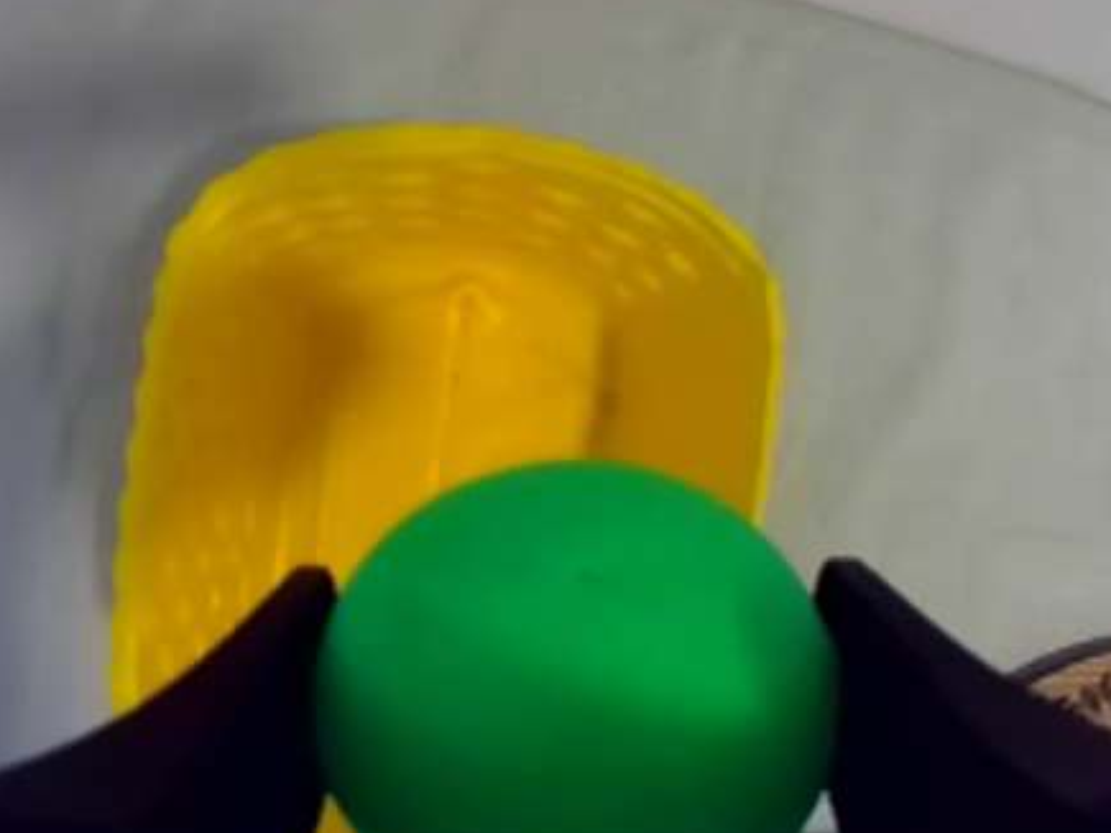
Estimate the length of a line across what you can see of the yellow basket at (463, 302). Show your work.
True size ≈ 19.4 cm
Opposite edges: (129, 449), (757, 256)
Apparent size = √((757 − 129)² + (449 − 256)²) = 657 px
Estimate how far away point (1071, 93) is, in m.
0.423
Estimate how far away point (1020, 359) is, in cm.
41.6
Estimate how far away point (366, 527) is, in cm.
38.0
